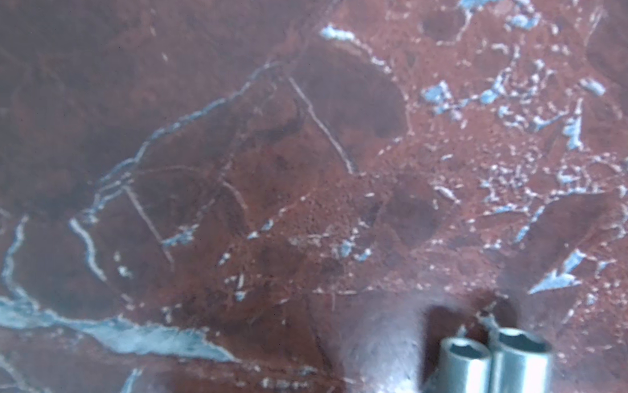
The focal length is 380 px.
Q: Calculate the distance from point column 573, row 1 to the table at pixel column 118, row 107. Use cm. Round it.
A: Best guess: 11 cm.
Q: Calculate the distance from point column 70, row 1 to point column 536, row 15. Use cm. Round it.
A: Best guess: 11 cm.
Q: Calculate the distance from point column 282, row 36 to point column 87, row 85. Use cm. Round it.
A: Best guess: 4 cm.
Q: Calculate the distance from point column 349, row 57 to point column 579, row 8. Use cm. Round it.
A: Best guess: 6 cm.
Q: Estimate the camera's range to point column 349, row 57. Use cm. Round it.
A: 9 cm, roughly.
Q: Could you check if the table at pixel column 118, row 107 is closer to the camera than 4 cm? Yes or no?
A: No.
